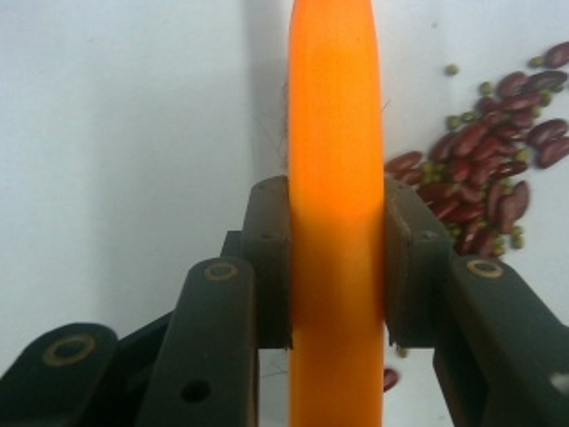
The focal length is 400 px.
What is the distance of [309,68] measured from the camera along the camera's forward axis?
0.079 m

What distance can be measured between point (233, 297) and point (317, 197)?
0.085 ft

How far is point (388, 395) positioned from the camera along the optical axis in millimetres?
151

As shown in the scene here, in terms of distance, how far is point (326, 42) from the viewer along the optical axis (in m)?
0.079

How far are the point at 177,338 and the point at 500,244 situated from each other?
13.8 centimetres

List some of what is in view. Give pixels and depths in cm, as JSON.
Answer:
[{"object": "orange handle", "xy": [335, 178], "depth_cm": 7.7}]

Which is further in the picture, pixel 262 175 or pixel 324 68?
pixel 262 175

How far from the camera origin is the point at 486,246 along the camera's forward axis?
151 mm

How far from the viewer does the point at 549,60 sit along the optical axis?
15.5 centimetres

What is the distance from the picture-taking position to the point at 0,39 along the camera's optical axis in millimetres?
168

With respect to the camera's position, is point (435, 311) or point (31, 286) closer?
point (435, 311)

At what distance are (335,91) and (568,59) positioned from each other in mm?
135

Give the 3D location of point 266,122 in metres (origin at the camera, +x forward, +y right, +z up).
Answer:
(0.160, -0.007, 0.037)

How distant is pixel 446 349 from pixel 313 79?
58 millimetres

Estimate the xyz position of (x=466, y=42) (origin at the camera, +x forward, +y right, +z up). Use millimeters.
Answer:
(158, 74, 70)

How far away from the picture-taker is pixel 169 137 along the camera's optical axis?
16.2cm

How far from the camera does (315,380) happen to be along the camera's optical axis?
0.264 ft

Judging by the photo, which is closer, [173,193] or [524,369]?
[524,369]
